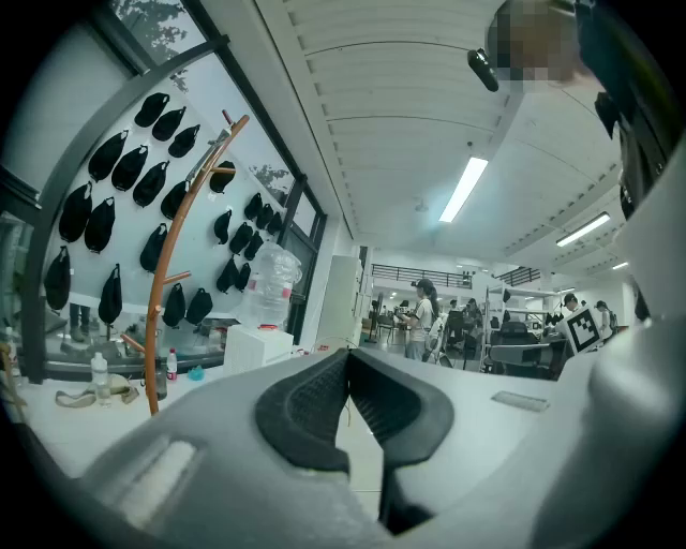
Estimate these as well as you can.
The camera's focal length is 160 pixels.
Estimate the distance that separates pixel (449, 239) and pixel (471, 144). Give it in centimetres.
~240 cm
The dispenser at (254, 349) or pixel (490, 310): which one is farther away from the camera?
pixel (490, 310)
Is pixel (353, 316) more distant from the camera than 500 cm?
no
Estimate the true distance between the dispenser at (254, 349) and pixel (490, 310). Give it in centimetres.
~441 cm
